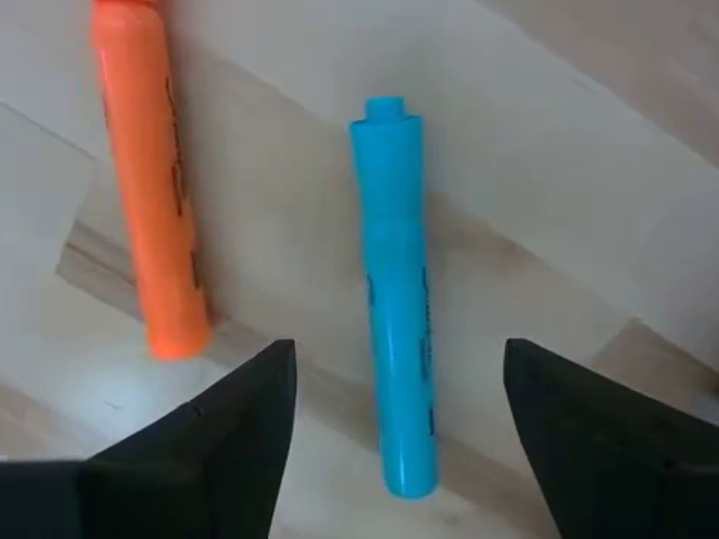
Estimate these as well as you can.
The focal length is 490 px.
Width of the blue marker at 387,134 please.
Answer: 16 mm.
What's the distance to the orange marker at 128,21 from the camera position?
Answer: 114 mm.
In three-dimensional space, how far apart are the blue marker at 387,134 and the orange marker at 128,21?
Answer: 67 mm.
